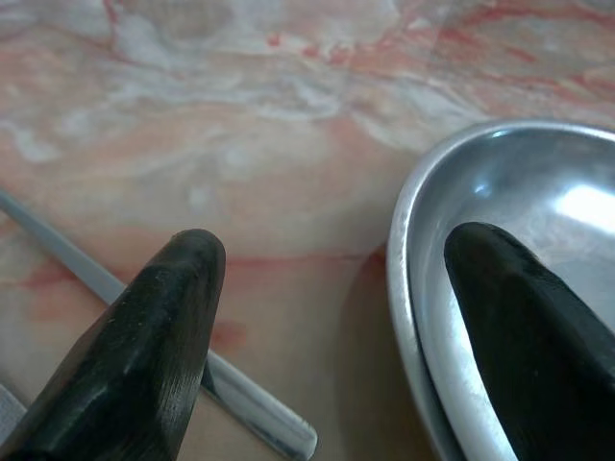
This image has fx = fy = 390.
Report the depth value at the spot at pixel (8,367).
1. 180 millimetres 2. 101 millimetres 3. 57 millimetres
2. 101 millimetres
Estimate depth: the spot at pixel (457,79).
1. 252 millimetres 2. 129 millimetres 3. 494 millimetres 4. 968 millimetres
1. 252 millimetres
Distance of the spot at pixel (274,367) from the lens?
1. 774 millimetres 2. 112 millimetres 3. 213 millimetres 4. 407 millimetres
2. 112 millimetres
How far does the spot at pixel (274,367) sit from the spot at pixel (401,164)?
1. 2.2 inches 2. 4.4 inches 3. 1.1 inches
2. 4.4 inches
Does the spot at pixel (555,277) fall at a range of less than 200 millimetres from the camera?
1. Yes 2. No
1. Yes
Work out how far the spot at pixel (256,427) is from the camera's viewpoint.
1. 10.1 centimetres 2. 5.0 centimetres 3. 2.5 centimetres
1. 10.1 centimetres
